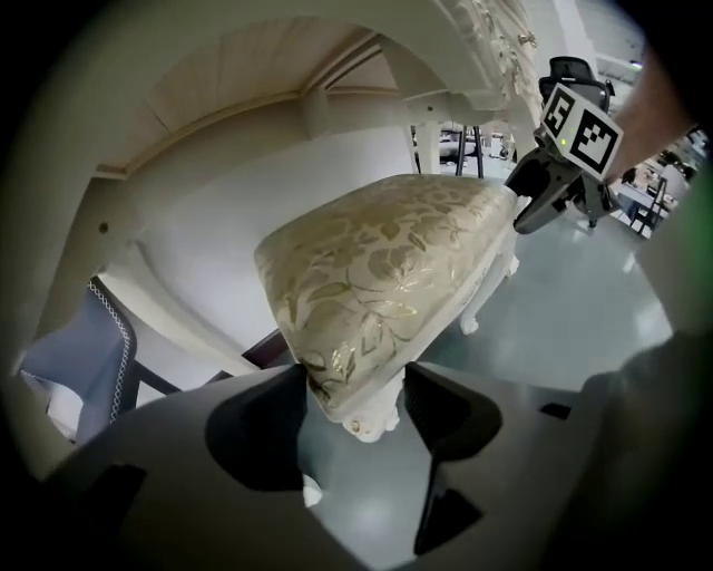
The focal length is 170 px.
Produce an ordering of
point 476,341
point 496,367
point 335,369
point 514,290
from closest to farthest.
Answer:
point 335,369
point 496,367
point 476,341
point 514,290

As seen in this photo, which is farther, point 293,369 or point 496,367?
point 496,367

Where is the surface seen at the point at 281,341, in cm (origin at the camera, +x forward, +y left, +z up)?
(45.6, 22.7, -16.8)

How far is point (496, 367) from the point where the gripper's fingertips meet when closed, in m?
0.417

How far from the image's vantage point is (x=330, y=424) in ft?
1.041

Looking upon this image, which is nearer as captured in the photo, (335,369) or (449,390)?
(449,390)

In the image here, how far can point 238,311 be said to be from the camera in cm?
34.4

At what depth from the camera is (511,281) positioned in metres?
0.471

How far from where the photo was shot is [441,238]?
10.5cm

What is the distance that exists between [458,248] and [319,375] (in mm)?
117

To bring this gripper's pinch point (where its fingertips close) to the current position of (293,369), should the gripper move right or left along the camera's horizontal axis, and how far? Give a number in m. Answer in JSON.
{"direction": "left", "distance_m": 0.041}

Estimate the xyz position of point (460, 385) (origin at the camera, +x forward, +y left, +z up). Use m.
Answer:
(0.055, -0.041, -0.040)

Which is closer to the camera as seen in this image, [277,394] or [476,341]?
[277,394]

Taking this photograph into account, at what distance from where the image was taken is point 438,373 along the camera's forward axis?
0.069 meters

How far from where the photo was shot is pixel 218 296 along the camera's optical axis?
0.299 metres

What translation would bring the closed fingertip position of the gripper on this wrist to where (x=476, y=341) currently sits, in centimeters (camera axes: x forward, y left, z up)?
(26.6, -30.3, -9.6)

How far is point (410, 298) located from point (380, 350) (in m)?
0.034

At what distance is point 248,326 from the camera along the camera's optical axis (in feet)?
1.234

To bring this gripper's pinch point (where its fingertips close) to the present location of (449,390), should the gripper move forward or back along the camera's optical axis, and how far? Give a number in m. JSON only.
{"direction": "back", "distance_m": 0.056}

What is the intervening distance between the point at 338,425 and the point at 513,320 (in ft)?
1.791

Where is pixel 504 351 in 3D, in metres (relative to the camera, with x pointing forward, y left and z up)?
(0.334, -0.376, -0.172)

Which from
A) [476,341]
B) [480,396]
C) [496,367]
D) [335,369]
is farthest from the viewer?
[476,341]

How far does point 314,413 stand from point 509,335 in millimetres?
549

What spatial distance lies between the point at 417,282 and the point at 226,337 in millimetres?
453

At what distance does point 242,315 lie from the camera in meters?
0.352

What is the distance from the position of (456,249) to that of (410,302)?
0.052 meters

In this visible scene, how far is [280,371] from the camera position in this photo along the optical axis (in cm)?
7.2
